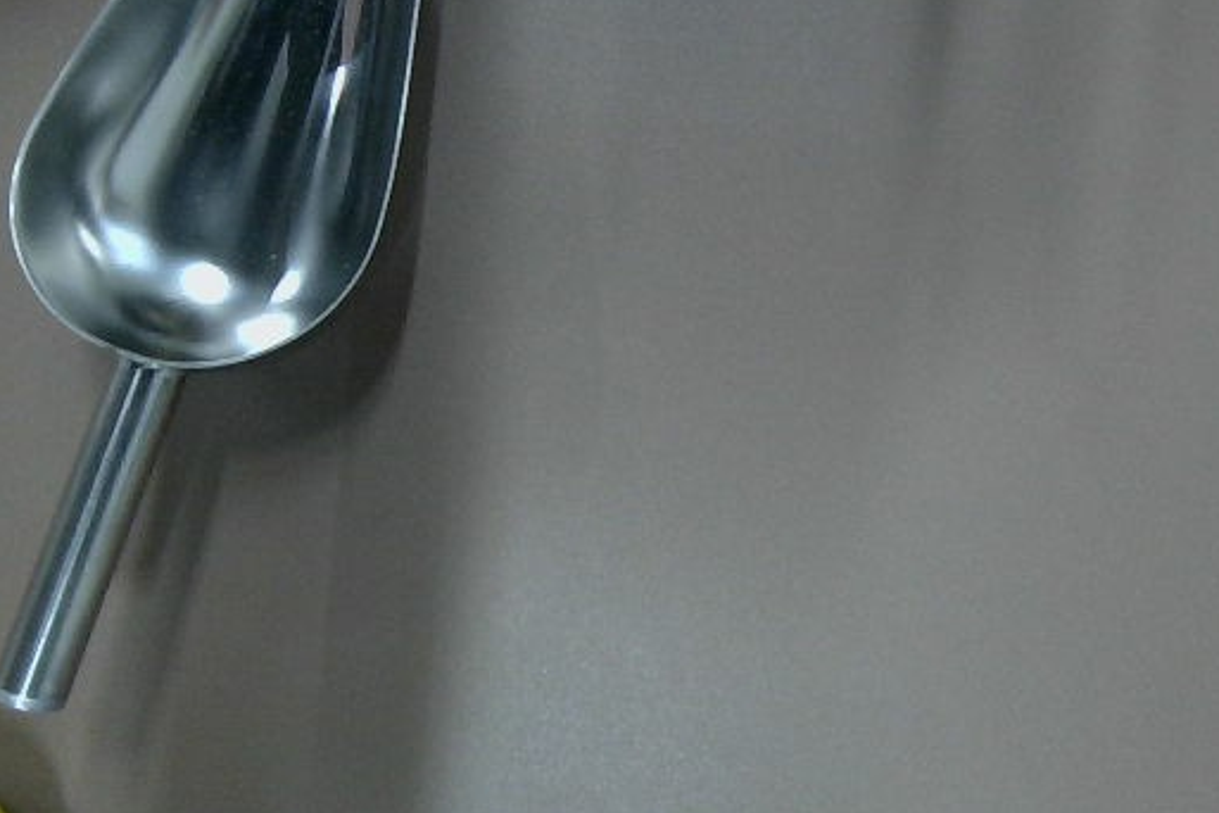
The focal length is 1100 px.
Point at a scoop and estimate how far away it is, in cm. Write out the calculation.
Pixel: (207, 165)
Opposite edges: (13, 192), (265, 354)
Size in the image = √((265 - 13)² + (354 - 192)²) = 300 px
Real size ≈ 7.9 cm
Distance = focal length · real size / size in the image = 1100 · 7.9 / 300 = 29.0 cm
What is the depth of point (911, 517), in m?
0.34
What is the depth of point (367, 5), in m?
0.32
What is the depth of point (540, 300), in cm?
33.7
